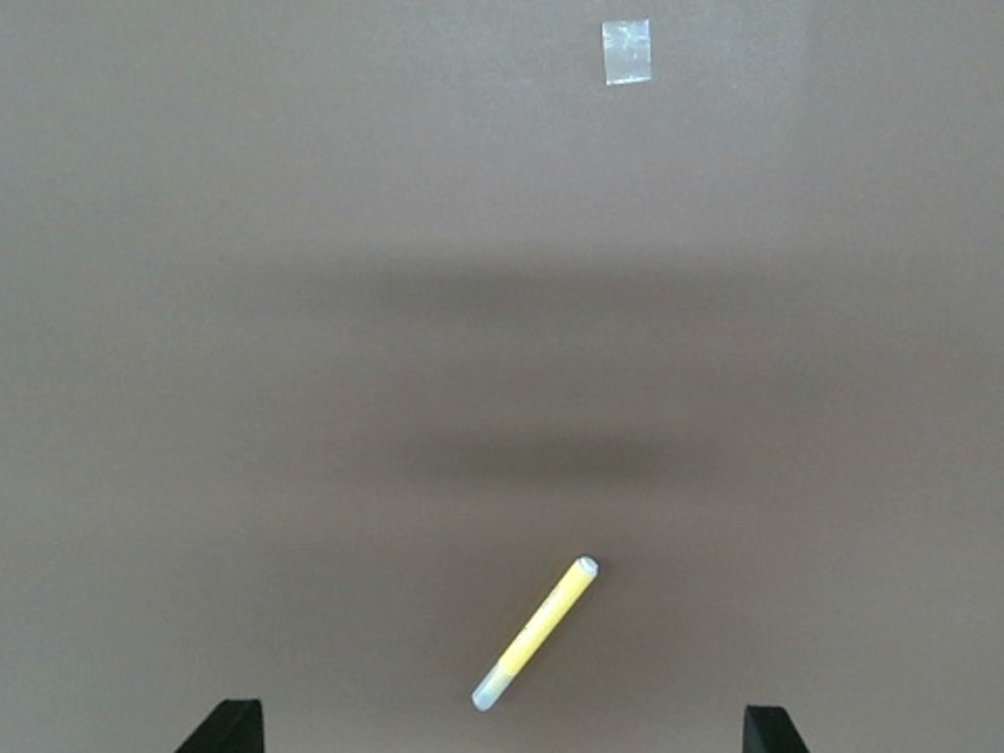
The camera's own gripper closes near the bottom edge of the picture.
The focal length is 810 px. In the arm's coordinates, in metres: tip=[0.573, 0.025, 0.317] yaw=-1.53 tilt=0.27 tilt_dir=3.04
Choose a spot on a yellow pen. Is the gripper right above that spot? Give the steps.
Yellow pen: at (534, 632)
Spot straight below the gripper: (559, 326)
Offset right in the picture: about -0.018 m
Offset up in the picture: about -0.200 m
Picture right, in the arm's axes = (cos(yaw), sin(yaw)) = (cos(-1.53), sin(-1.53)) = (0.041, -0.999)
Picture up, in the arm's axes = (-sin(yaw), cos(yaw)) = (0.999, 0.041)
Move = offset right * picture right + offset up * picture up = -0.018 * (0.041, -0.999) + (-0.200) * (0.999, 0.041) = (-0.201, 0.010) m
New position = tip + move = (0.573, 0.025) + (-0.201, 0.010) = (0.372, 0.035) m
Length of the move = sqrt((-0.201)^2 + 0.010^2) = 0.201 m
Lined up (within 0.02 m)? 0.201 >= 0.02, so no
